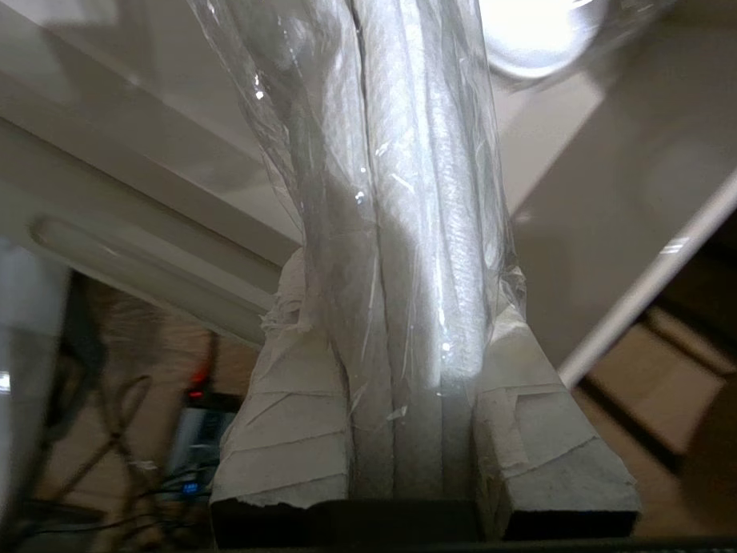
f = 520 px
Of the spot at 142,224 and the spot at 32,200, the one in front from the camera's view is the spot at 32,200.
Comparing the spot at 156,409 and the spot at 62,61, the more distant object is the spot at 156,409.
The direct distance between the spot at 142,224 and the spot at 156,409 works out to 79 centimetres.
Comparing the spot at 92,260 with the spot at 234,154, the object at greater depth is the spot at 234,154.
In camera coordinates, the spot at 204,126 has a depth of 36 centimetres.
